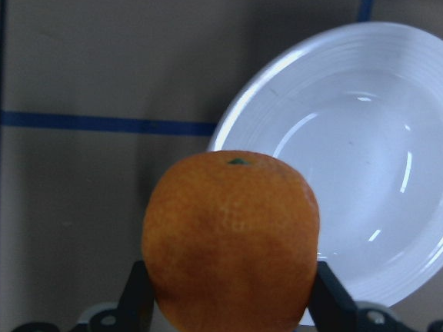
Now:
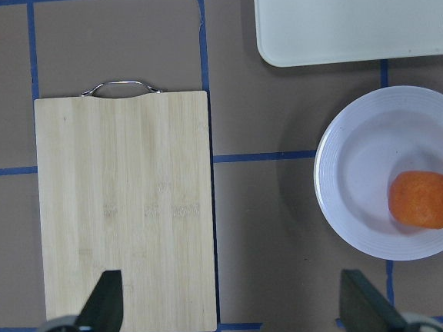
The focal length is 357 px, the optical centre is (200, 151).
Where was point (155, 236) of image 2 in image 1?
out of view
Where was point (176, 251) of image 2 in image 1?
out of view
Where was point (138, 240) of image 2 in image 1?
out of view
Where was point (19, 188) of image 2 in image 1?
out of view
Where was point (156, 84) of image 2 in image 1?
out of view
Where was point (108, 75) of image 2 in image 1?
out of view
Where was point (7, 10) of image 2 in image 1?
out of view
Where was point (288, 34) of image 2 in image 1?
out of view
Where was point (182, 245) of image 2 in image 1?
out of view
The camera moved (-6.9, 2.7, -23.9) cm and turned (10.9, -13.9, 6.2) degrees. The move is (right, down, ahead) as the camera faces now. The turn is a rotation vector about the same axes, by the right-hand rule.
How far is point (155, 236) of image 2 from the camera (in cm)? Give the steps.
Same point in image 1: out of view, so can't triangulate
Depth by eye ≈ 49.9 cm
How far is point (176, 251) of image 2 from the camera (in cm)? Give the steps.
Same point in image 1: out of view, so can't triangulate
Depth by eye ≈ 49.8 cm
